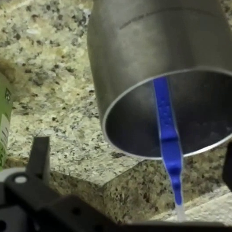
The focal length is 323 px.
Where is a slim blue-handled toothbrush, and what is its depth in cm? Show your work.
Pixel: (170, 145)
Edge pixels: (160, 150), (181, 146)
Apparent size = √((181 − 160)² + (150 − 146)²) = 21 px
True size ≈ 1.2 cm
Depth = focal length × true size ÷ apparent size = 323 × 1.2 ÷ 21 = 18.5 cm
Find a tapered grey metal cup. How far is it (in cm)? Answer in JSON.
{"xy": [151, 24], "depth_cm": 16.6}
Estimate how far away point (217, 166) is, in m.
0.333
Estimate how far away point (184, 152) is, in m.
0.203
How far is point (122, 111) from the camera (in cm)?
19.8
